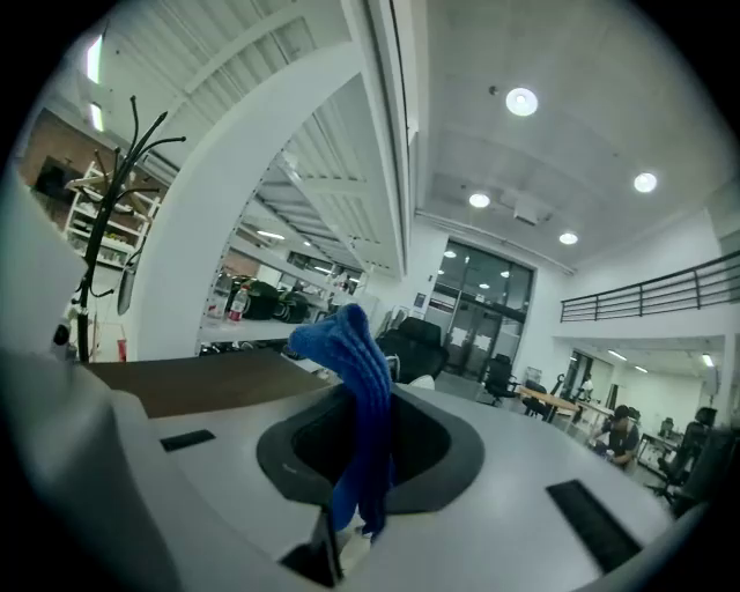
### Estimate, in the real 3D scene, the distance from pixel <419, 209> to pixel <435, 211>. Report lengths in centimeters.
roughly 56.4 centimeters

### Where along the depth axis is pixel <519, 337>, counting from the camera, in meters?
roughly 4.608 meters

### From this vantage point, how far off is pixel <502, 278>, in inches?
roughly 201.1 inches

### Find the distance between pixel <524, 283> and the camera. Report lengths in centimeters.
roughly 485.4 centimeters

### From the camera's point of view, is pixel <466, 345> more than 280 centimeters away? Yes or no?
yes

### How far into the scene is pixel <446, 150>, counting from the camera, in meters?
roughly 3.684 meters

